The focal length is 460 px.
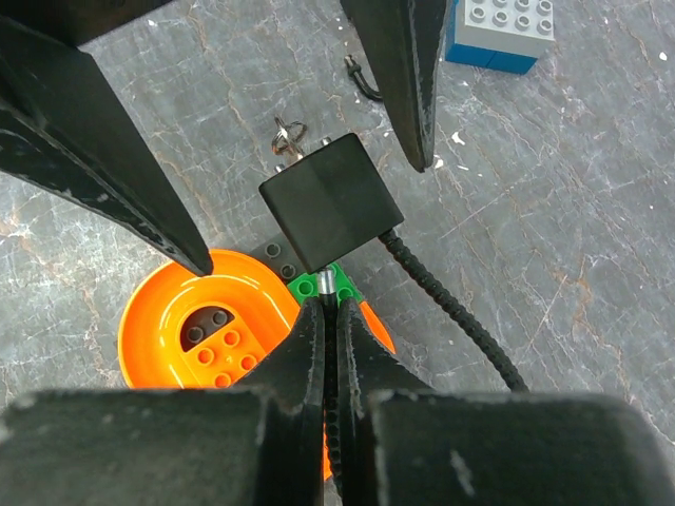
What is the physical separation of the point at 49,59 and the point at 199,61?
21.9 centimetres

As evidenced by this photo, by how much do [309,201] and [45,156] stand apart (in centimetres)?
6.4

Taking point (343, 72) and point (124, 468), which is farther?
point (343, 72)

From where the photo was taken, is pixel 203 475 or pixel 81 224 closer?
pixel 203 475

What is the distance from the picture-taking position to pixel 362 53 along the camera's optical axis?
33.1 centimetres

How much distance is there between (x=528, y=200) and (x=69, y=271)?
0.303 meters

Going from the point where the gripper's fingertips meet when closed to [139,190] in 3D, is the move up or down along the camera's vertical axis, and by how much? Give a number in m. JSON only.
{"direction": "up", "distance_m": 0.034}

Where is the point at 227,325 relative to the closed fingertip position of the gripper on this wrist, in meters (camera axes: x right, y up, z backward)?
(-0.058, -0.021, -0.094)

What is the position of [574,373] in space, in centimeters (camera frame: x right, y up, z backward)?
(15.5, -7.9, -29.6)

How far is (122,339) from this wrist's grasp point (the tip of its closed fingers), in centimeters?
14.4

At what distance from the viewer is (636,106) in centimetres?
35.4

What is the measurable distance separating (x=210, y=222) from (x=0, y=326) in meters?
0.130

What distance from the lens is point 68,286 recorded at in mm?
266

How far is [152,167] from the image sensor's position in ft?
0.470

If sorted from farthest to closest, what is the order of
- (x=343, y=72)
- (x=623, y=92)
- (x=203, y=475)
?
(x=623, y=92) > (x=343, y=72) > (x=203, y=475)

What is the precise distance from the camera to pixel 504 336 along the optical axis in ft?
0.970

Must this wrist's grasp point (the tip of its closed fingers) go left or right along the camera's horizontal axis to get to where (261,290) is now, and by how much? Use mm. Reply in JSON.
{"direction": "left", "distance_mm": 41}

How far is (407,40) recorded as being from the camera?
110mm

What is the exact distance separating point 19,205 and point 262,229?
14.5 centimetres

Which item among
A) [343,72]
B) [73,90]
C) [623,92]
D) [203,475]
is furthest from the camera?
[623,92]

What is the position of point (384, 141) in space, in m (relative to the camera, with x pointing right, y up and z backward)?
(0.033, 0.077, -0.316)

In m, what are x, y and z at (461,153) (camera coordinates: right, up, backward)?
(0.088, 0.071, -0.323)

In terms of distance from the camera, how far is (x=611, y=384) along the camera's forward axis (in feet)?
0.978

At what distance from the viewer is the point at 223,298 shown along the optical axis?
0.250 meters

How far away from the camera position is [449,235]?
30.7cm
